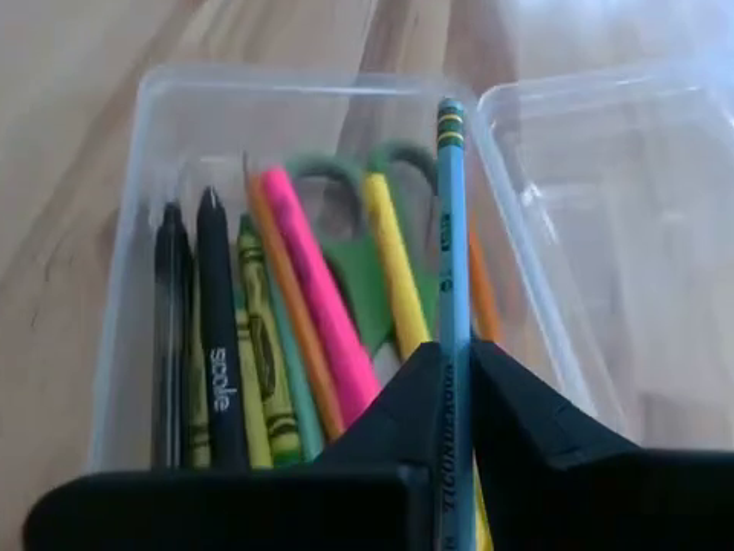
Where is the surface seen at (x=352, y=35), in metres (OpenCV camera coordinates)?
(-0.008, -0.139, 0.290)

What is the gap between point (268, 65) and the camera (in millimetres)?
263

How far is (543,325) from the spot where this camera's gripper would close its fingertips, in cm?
10.4

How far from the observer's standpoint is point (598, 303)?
0.683 ft

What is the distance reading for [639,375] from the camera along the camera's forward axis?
191 millimetres

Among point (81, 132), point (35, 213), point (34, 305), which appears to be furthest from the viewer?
point (81, 132)

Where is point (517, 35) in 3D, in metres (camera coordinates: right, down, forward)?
(0.100, -0.159, 0.322)

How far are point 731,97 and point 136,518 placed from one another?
1.370ft

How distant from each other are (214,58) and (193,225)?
0.109m

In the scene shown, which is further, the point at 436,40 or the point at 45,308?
the point at 436,40

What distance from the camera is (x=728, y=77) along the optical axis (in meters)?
0.339

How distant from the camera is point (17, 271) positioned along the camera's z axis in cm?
17.9

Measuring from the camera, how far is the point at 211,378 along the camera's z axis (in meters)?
0.157

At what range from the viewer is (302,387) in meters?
0.161

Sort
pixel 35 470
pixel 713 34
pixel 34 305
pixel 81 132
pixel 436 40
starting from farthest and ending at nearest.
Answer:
pixel 713 34, pixel 436 40, pixel 81 132, pixel 34 305, pixel 35 470

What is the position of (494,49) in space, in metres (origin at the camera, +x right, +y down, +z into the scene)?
(0.081, -0.142, 0.308)

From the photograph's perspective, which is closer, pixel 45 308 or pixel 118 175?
pixel 45 308

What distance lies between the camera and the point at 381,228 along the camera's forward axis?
187 millimetres

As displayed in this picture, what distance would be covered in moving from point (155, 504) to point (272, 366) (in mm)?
128

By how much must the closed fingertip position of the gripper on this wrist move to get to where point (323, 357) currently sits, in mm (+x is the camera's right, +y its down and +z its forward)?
(-33, 7, 56)

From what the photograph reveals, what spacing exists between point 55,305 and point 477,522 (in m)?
0.156

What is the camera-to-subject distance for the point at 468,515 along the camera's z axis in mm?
82

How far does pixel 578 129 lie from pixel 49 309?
0.266 m

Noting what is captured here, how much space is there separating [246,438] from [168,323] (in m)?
0.047

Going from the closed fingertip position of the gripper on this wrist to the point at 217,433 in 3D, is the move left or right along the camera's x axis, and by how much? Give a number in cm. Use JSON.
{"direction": "left", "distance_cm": 6.2}

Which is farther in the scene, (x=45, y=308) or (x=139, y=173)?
(x=139, y=173)

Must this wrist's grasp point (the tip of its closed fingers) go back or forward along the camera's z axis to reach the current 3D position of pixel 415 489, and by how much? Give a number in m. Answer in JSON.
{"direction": "back", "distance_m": 0.068}
